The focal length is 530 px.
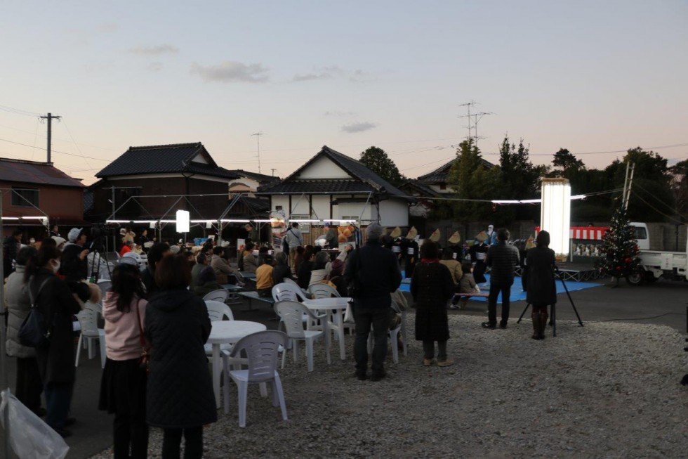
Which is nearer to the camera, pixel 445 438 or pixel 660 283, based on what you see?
pixel 445 438

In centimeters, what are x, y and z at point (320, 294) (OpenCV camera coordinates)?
(-34, 94, 770)

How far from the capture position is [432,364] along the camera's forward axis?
245 inches

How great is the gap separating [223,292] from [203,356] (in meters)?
4.07

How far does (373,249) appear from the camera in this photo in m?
5.54

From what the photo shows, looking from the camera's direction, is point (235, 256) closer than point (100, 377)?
No

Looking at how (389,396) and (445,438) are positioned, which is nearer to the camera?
(445,438)

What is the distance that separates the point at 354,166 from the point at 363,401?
20.6 metres

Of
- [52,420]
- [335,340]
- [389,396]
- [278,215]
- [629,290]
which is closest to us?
[52,420]

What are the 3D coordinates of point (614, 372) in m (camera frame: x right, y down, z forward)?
(2.99, 1.58, 5.88)

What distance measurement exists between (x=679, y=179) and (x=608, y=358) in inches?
1273

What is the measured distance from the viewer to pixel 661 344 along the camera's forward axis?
7152 mm

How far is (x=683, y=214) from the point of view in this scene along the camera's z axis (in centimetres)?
2859

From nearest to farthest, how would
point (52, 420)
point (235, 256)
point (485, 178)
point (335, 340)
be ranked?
point (52, 420) < point (335, 340) < point (235, 256) < point (485, 178)

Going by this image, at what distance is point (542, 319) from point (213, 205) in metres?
25.4

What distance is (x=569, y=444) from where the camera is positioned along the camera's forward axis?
13.1 ft

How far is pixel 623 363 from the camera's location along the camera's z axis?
6.22 metres

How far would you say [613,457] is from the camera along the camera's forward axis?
148 inches

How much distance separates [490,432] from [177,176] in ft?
87.3

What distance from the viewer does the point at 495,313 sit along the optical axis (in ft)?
26.7

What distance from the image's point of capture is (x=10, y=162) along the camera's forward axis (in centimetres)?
2664

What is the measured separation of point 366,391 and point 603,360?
309cm

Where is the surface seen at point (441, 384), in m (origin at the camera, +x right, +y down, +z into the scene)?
(1.01, 1.61, 5.52)
